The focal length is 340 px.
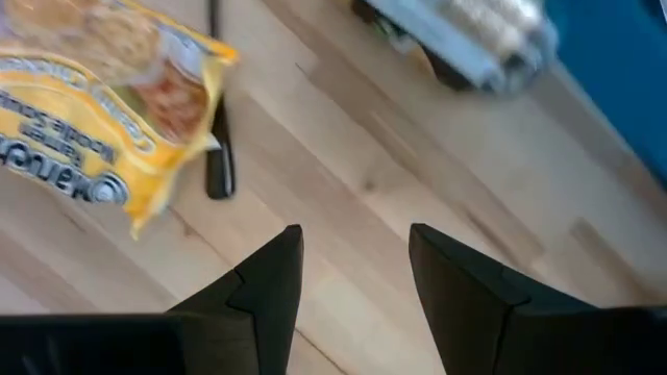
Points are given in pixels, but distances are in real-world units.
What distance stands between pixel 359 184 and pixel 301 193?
36 millimetres

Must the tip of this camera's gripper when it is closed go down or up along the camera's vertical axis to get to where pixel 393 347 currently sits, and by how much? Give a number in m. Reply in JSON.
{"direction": "down", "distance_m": 0.092}

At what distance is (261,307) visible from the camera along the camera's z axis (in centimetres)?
6.1

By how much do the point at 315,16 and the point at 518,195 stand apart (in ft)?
0.534

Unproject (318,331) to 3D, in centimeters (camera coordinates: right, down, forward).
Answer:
(-0.8, 9.9, 22.9)

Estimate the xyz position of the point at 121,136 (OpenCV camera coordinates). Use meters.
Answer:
(-0.106, -0.024, 0.171)

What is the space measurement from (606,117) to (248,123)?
0.211m

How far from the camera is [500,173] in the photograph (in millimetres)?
206

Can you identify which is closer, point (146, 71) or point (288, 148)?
point (146, 71)

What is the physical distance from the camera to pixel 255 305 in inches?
2.37

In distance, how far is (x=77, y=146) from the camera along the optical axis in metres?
0.173

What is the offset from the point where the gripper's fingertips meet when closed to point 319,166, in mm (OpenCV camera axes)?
(-17, -30, 100)

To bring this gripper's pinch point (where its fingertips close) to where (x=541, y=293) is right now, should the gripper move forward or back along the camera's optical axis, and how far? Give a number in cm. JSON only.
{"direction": "back", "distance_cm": 4.4}

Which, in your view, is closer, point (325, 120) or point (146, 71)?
point (146, 71)

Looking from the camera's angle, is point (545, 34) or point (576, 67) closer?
point (545, 34)

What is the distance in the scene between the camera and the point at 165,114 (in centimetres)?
16.9

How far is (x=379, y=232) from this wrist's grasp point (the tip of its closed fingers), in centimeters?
10.9

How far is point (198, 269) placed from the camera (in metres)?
0.224

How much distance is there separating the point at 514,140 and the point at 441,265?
0.146 metres

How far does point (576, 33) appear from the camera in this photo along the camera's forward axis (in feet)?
0.490

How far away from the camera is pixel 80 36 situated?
0.163m

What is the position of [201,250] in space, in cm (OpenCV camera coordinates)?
(-8.4, 4.3, 22.2)

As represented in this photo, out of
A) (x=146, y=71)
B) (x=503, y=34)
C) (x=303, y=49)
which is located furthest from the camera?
(x=303, y=49)

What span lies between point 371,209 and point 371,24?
0.109 m

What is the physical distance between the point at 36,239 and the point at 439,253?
0.858 ft

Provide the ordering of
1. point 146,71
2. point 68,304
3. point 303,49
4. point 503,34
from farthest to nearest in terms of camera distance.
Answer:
point 68,304
point 303,49
point 146,71
point 503,34

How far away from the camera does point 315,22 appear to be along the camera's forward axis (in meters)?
0.195
